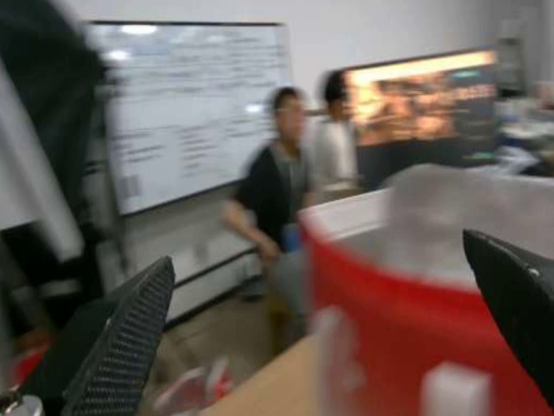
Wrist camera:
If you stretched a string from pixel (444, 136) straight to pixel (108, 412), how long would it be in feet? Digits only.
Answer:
5.0
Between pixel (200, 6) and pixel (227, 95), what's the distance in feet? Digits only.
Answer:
1.6
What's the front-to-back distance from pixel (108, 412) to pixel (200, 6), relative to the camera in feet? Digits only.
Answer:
7.9
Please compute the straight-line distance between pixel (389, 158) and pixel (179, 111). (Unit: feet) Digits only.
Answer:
5.0
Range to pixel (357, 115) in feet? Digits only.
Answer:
4.7
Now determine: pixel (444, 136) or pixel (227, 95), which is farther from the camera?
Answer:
pixel (227, 95)
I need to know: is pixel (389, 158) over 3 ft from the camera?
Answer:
yes
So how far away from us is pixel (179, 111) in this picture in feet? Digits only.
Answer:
7.9
